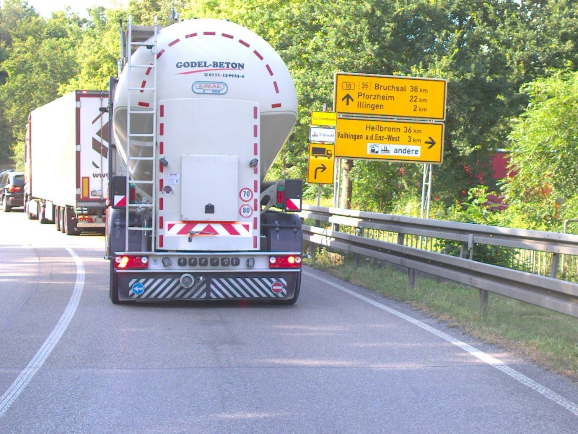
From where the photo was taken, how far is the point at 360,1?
1487 inches

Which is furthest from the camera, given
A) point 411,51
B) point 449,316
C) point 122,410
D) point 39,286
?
point 411,51

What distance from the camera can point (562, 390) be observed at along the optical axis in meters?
10.3

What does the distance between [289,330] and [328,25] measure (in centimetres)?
2605

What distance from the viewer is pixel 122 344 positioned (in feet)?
43.0

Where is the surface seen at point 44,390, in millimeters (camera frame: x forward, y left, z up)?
(10053, 1866, -1316)

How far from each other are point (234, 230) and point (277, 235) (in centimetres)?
145

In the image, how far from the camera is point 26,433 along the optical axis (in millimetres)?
8361

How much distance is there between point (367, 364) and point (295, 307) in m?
5.74

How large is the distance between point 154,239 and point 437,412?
7.96 m

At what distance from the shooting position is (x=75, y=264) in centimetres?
2501

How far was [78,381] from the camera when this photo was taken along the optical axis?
1063 cm

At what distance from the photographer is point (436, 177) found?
122 ft

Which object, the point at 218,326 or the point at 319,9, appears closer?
the point at 218,326

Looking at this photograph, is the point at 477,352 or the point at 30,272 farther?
the point at 30,272

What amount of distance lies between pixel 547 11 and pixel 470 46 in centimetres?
243

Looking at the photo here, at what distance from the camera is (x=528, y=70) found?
37103 mm

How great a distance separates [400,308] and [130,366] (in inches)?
262

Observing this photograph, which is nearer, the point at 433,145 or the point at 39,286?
the point at 39,286

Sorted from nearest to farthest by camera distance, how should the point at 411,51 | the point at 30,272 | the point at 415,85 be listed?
the point at 30,272
the point at 415,85
the point at 411,51

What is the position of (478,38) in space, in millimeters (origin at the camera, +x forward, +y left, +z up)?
(38983, -5647, 5276)

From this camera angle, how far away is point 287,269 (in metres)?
16.8

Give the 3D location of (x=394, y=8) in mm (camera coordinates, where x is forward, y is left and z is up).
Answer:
(37296, -2994, 5888)
